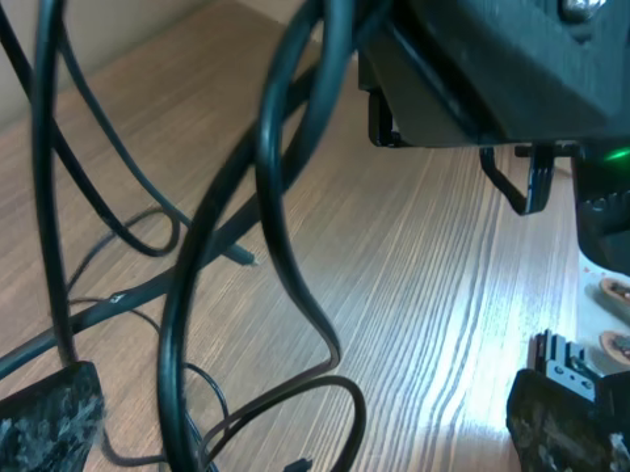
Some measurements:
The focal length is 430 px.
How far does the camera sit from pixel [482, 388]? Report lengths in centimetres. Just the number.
49.7
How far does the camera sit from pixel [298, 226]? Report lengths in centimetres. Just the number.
56.2
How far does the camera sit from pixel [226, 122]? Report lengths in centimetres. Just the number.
63.5
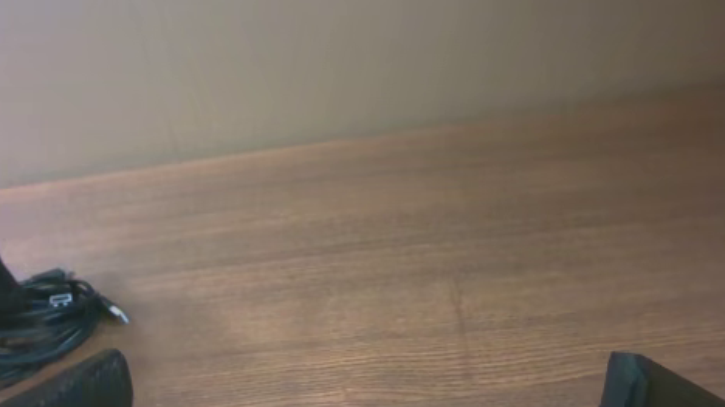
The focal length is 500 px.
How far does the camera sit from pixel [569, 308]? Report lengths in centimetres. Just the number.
32.6
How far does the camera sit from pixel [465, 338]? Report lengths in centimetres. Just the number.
31.8
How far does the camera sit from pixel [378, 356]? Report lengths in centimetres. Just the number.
31.7
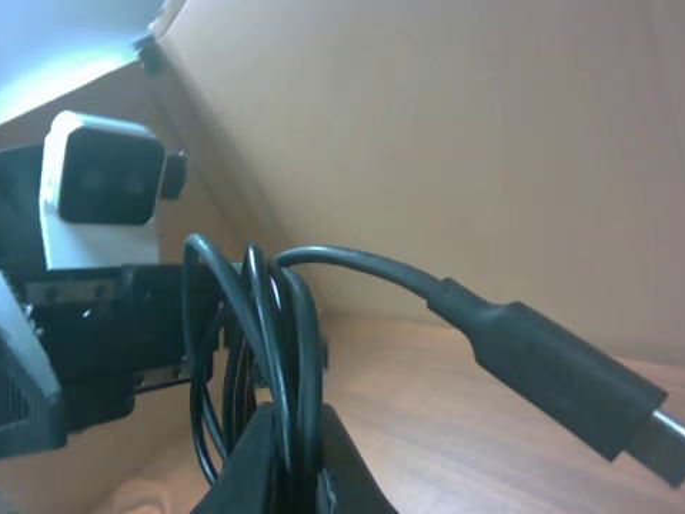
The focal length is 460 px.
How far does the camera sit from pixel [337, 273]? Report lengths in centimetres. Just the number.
108.3
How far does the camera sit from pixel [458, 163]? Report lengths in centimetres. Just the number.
64.7
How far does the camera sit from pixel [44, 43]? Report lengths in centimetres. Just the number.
196.2
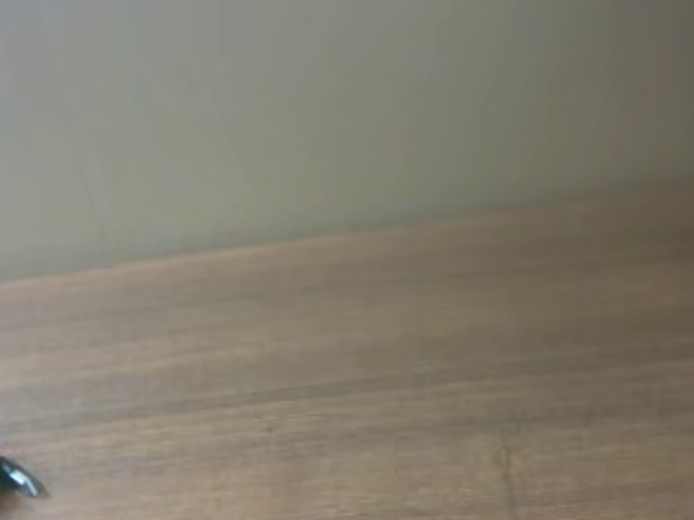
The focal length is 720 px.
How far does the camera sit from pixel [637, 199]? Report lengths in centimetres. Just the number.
58.8
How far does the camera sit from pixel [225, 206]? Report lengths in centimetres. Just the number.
62.8
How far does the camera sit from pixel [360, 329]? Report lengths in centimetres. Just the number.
47.3
